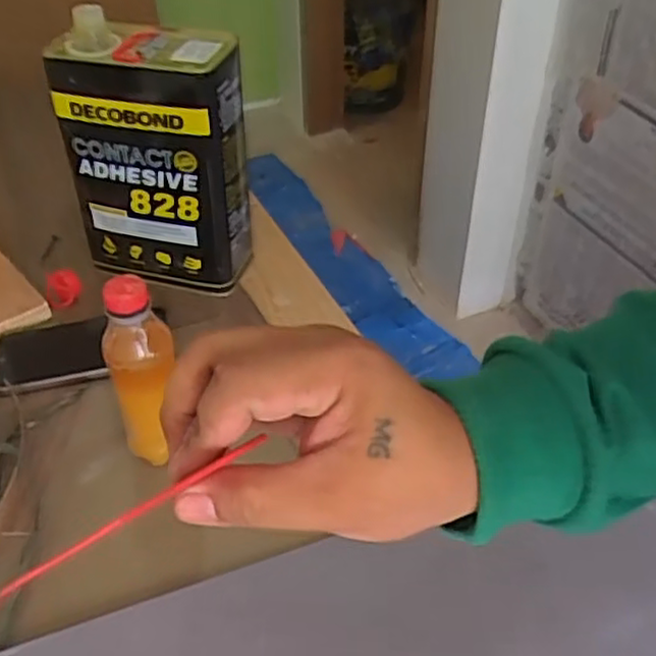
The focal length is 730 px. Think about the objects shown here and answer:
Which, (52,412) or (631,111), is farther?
(631,111)

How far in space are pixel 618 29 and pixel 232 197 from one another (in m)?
0.738

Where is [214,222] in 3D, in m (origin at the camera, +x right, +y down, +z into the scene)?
(-0.111, -0.103, 0.711)

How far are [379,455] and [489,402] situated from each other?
0.203ft

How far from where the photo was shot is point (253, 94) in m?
2.434

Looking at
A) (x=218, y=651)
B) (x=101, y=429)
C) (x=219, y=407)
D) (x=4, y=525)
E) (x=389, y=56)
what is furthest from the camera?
(x=389, y=56)

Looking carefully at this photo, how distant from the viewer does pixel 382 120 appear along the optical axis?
7.997 feet

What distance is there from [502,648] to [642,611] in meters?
0.105

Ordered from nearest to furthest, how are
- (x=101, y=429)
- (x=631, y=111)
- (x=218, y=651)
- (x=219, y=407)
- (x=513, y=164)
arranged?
1. (x=219, y=407)
2. (x=218, y=651)
3. (x=101, y=429)
4. (x=631, y=111)
5. (x=513, y=164)

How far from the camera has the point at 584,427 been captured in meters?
0.296

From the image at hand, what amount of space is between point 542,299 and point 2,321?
1.094 meters

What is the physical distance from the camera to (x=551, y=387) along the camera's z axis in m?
0.301

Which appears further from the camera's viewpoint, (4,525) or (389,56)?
(389,56)

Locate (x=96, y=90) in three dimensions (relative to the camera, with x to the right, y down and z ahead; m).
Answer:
(-0.207, -0.212, 0.639)

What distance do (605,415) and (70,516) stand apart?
42.2 cm

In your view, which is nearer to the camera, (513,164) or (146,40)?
(146,40)

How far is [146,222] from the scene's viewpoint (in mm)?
723

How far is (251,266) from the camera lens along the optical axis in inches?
31.11

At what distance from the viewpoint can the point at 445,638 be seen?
1.623ft

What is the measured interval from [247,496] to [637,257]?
1.068m

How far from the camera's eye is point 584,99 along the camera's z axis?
3.991 ft

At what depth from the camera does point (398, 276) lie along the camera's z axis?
1.753 m

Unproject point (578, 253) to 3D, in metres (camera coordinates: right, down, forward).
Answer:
(0.453, -0.137, 1.348)
